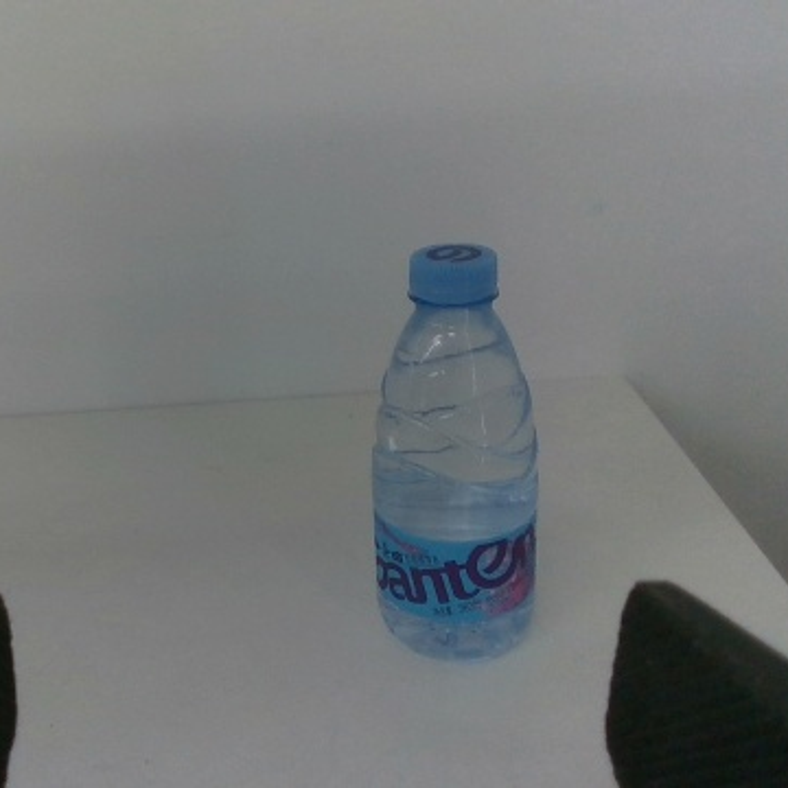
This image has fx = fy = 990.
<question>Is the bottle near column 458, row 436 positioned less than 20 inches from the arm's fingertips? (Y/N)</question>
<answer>Y.</answer>
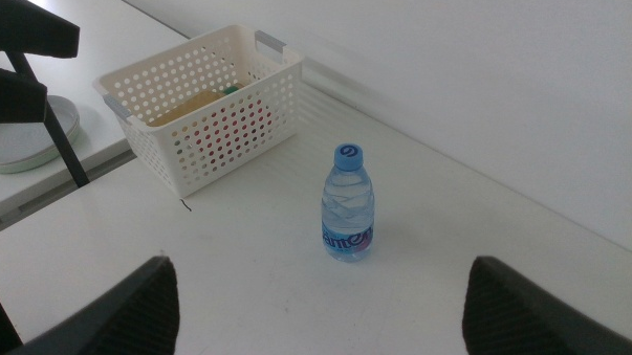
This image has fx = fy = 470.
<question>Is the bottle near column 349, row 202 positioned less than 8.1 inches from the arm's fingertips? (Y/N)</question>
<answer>N.</answer>
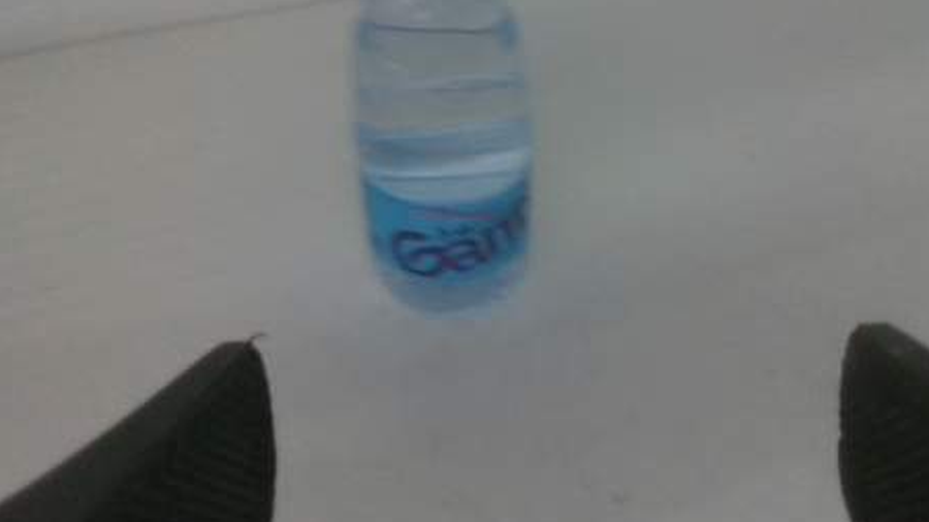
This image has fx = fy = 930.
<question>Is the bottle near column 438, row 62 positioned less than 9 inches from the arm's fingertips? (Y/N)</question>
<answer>Y.</answer>
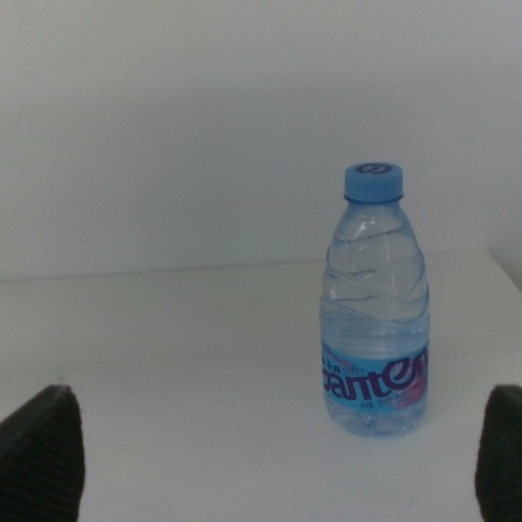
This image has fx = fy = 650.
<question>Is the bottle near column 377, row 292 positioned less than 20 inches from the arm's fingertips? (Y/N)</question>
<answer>Y.</answer>
